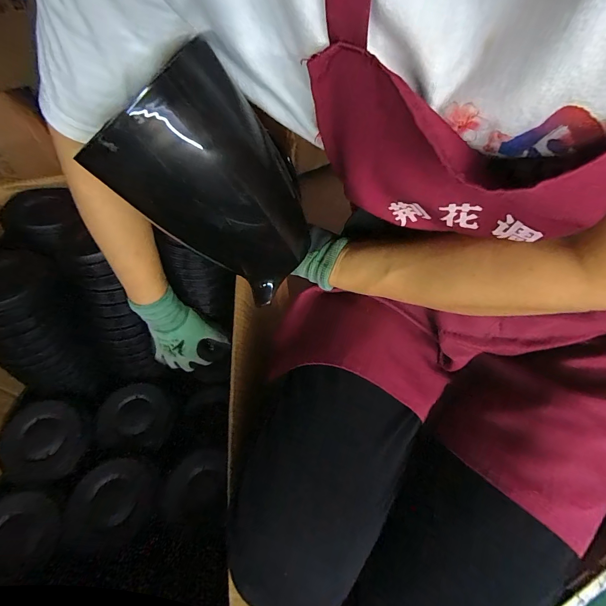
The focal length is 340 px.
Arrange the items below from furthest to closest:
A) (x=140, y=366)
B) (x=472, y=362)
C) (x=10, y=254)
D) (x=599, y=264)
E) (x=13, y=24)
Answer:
(x=13, y=24), (x=140, y=366), (x=10, y=254), (x=472, y=362), (x=599, y=264)

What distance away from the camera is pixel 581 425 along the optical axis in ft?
0.848

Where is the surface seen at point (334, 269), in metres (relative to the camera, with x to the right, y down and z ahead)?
(0.032, -0.034, 0.346)

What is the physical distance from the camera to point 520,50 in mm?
140

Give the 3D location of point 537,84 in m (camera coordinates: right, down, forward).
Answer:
(0.097, -0.090, 0.139)

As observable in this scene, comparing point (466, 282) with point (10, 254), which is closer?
point (466, 282)

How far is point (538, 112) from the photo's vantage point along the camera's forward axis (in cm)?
14.7

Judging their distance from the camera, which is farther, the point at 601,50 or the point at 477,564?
the point at 477,564

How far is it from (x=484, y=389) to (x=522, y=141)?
8.90 inches

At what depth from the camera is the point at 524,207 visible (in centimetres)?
20.8

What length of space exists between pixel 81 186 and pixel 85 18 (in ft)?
0.525

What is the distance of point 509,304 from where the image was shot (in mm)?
245

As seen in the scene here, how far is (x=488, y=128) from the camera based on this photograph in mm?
168

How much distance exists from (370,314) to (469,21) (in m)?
0.237

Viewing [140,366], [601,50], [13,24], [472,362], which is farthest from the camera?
[13,24]

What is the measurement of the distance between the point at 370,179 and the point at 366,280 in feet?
0.340

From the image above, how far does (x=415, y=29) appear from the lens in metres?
0.161

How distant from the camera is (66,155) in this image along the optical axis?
0.326m

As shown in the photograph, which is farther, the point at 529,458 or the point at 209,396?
the point at 209,396

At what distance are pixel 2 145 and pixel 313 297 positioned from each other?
53.36 inches

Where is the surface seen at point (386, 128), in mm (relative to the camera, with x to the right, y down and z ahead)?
(49, -103, 198)

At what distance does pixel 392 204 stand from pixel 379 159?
44mm

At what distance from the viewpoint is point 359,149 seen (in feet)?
0.757
